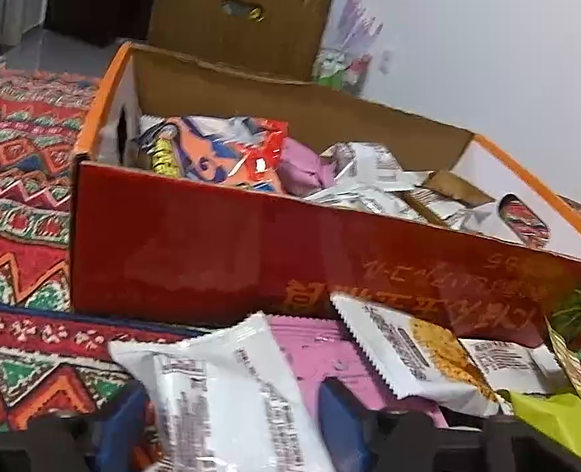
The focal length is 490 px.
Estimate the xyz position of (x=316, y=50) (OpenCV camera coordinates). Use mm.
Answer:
(66, -422, 1065)

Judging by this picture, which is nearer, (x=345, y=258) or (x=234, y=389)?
(x=234, y=389)

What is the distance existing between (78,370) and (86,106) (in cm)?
29.9

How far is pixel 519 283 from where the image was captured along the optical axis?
23.4cm

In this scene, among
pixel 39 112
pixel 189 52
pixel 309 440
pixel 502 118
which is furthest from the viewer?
pixel 502 118

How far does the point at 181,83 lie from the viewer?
362 millimetres

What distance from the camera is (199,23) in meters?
0.98

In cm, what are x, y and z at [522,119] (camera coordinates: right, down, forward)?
(57.1, -28.8, 108.1)

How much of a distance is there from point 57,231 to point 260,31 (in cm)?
91.5

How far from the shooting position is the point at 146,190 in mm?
164

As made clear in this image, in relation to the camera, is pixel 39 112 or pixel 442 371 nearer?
pixel 442 371

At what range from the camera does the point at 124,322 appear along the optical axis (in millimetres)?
193

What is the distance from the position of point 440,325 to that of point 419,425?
14.9 centimetres

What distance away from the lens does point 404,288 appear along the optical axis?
217 millimetres

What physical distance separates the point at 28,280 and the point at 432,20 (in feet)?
5.34

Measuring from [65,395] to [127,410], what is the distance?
5.9 centimetres

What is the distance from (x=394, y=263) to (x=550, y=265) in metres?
0.10

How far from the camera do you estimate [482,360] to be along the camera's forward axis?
23.4 centimetres

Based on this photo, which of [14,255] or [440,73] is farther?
[440,73]

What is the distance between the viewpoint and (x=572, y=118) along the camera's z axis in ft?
3.03

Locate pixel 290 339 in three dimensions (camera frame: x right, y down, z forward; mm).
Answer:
(0, 41, 190)

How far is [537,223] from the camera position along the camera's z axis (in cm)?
35.6

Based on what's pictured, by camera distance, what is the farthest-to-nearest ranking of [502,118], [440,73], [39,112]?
[440,73]
[502,118]
[39,112]
